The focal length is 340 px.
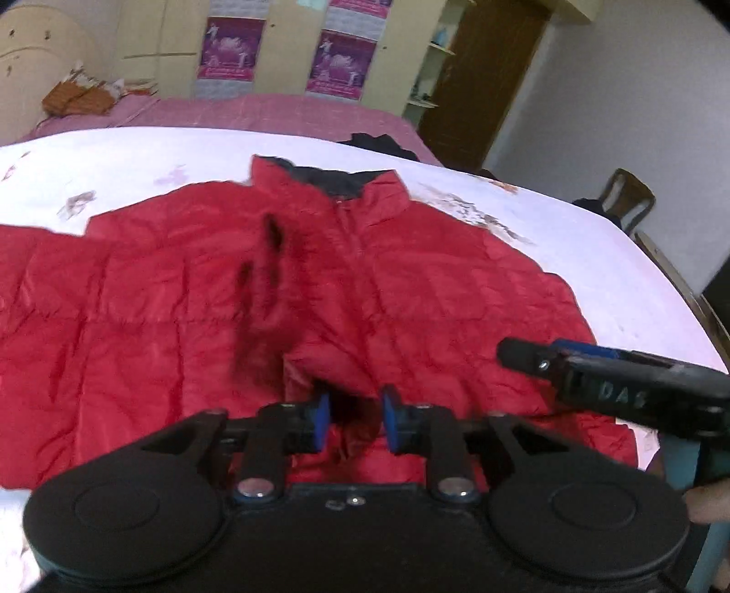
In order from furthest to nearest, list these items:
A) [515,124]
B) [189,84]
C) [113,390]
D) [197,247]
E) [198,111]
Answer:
1. [515,124]
2. [189,84]
3. [198,111]
4. [197,247]
5. [113,390]

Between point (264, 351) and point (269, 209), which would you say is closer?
point (264, 351)

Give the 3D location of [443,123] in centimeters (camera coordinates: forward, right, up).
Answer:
(253.4, 74.5, 159.6)

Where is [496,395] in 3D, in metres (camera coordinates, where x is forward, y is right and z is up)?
(0.193, 0.086, -0.053)

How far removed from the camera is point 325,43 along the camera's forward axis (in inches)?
64.08

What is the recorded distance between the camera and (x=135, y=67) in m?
1.363

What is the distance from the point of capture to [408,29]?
1.623 metres

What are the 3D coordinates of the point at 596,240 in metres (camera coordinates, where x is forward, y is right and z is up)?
(0.553, 0.487, 0.140)

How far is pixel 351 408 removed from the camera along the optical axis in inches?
5.95

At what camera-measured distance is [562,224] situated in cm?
54.0

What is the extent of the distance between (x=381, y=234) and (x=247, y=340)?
173mm

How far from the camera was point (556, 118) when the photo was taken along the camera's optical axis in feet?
6.953

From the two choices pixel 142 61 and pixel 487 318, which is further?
pixel 142 61

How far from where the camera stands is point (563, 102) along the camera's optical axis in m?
2.012

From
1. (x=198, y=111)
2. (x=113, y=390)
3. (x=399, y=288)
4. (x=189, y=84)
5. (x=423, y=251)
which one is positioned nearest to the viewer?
(x=113, y=390)

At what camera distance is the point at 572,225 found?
0.557 m

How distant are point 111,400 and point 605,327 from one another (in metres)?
0.488

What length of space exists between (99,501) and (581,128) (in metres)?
2.946

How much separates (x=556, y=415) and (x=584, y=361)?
9.2cm

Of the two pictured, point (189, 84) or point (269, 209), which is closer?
point (269, 209)

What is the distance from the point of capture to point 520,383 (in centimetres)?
21.8

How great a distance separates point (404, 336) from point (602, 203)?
7.608ft

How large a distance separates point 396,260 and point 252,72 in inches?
82.85
